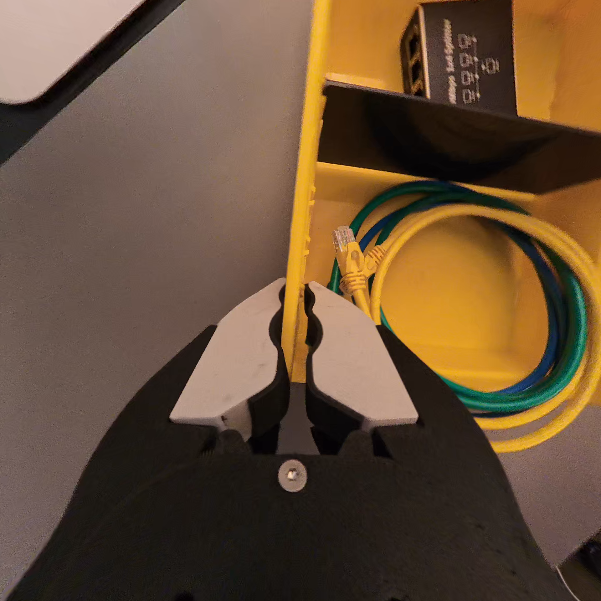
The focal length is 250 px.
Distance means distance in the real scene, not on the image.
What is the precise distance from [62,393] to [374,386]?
0.236 meters

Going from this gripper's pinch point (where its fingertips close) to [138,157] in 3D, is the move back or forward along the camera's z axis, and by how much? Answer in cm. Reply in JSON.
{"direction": "forward", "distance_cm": 3.5}

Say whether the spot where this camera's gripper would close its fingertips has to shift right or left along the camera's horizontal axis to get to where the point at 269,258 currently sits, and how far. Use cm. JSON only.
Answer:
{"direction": "left", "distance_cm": 2.3}

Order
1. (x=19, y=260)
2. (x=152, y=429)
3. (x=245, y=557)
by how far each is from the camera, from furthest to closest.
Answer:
(x=19, y=260), (x=152, y=429), (x=245, y=557)

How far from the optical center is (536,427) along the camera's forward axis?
0.226 m

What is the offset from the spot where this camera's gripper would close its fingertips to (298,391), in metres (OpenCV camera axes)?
(-0.001, 0.083, 0.062)

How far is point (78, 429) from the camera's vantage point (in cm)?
19.3

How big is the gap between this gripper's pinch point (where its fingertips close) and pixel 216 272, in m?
0.080

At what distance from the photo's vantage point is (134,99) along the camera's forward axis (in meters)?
0.175

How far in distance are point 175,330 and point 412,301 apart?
0.187 meters

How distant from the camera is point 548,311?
17.5 centimetres

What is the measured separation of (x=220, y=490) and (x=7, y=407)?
249 millimetres

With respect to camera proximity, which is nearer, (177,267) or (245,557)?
(245,557)

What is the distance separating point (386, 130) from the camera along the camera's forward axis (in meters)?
0.138

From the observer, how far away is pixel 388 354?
0.270 ft

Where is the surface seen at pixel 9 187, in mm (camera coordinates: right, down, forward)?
(-200, -78, 173)

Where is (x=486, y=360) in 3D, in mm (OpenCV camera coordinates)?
(150, 48, 202)

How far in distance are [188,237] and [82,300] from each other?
0.090 meters

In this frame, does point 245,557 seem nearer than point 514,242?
Yes

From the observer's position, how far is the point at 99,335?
0.617 feet

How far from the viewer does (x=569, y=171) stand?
155 mm

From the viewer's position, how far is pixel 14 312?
0.594ft

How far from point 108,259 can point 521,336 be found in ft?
1.071

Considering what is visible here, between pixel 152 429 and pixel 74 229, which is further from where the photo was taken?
pixel 74 229

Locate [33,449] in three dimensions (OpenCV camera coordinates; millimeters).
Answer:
(-202, 113, 191)

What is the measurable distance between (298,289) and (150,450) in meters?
0.072

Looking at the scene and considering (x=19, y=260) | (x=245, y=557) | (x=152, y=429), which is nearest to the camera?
(x=245, y=557)
